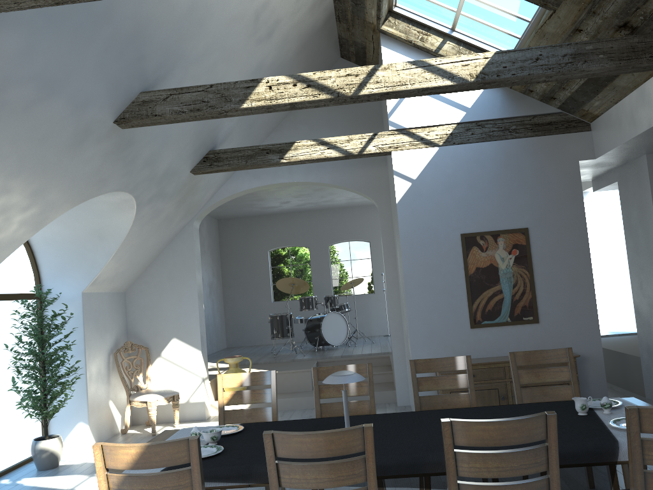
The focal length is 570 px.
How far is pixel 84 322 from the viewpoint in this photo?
262 inches

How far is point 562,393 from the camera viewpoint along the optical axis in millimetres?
4164

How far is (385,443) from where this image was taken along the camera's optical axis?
3.02m

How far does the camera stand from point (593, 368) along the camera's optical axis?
19.9ft

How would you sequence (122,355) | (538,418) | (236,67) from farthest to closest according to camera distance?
(122,355), (236,67), (538,418)

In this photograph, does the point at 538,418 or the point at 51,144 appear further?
the point at 51,144

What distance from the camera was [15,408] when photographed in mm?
6084

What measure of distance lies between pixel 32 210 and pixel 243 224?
8436 millimetres

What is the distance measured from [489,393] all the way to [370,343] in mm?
5197

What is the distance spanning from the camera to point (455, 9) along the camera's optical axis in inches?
232

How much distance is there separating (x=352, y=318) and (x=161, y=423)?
19.2ft

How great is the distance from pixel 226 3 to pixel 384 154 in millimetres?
2592

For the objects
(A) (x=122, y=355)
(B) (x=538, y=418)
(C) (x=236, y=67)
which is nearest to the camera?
(B) (x=538, y=418)

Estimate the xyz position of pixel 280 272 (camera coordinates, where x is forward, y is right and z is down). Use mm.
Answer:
(13003, -1063, 638)

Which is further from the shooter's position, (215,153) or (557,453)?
(215,153)

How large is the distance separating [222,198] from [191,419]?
3.03m

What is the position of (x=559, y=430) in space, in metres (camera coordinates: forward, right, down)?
(2.96, 1.22, 0.97)

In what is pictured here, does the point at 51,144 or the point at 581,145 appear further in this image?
the point at 581,145

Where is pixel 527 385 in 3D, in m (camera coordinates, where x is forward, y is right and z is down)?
(5.78, 2.06, 1.44)

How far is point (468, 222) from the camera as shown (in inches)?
247

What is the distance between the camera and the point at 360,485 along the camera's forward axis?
2735 millimetres

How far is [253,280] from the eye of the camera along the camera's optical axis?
12.9 metres

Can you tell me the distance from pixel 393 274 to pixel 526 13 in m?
3.54
